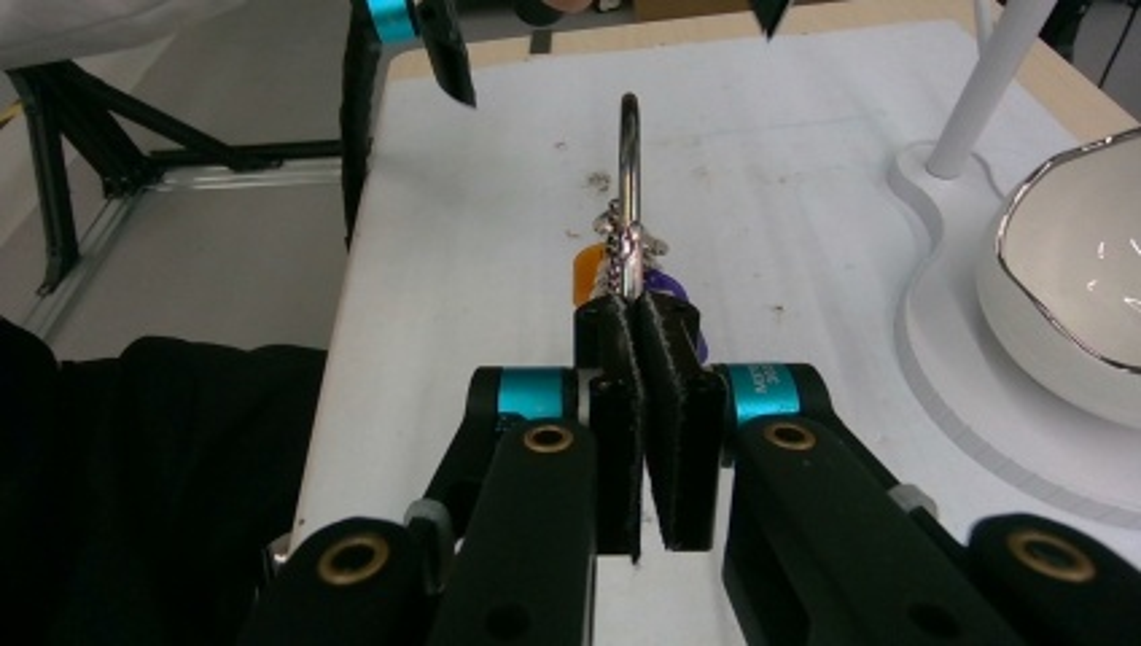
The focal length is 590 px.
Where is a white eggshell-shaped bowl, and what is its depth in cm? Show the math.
Position in the image: (1058, 262)
Edge pixels: (1058, 157), (1058, 394)
Size in pixels = 394 - 157 = 237 px
Real size ≈ 10.7 cm
Depth = focal length × real size / size in pixels = 590 × 10.7 / 237 = 26.6 cm
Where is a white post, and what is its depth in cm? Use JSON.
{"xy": [991, 60], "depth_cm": 31.6}
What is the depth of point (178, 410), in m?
0.417
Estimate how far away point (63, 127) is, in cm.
118.0
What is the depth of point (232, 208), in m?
1.302
